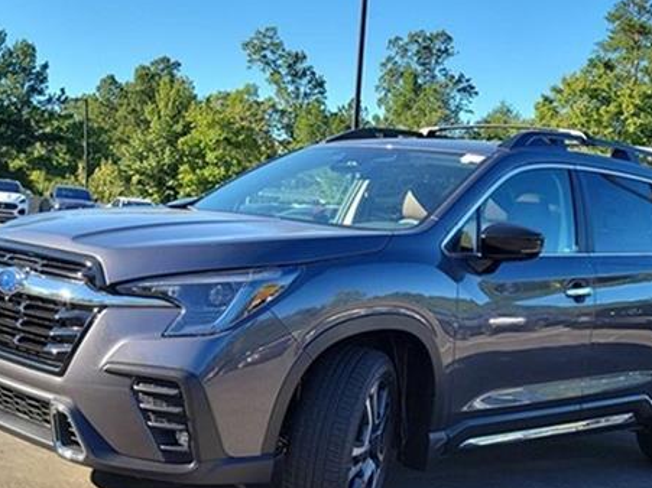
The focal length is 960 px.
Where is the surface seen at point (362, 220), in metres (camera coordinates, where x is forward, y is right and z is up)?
(4.56, 0.17, 0.11)

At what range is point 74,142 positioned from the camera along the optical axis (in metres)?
61.2

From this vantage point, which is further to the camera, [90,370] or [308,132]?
[308,132]

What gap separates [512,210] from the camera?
4777 mm

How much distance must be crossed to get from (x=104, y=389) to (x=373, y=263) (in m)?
1.21

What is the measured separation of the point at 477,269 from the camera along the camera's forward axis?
14.5 ft

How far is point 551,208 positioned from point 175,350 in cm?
240

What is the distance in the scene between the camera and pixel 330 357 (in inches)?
156

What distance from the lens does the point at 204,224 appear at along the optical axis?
4.20 metres

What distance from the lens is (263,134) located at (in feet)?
184

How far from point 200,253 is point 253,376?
0.51 metres

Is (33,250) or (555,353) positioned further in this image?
(555,353)

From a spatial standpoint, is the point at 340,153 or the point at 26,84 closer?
the point at 340,153

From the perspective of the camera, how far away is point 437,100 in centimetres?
7219

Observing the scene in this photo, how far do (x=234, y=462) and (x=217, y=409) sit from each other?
0.77 ft

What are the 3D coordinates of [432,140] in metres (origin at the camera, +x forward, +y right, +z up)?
(5.30, 0.59, 0.57)

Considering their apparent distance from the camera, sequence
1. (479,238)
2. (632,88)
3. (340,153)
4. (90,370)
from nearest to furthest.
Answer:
(90,370) < (479,238) < (340,153) < (632,88)

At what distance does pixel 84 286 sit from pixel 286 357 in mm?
807

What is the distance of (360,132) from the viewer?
5.79 metres

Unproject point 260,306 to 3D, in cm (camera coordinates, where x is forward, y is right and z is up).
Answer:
(362, -24, -24)

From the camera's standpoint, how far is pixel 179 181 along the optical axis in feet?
176

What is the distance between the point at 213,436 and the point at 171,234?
86 centimetres

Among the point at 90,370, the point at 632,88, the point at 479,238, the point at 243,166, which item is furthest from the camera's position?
the point at 243,166
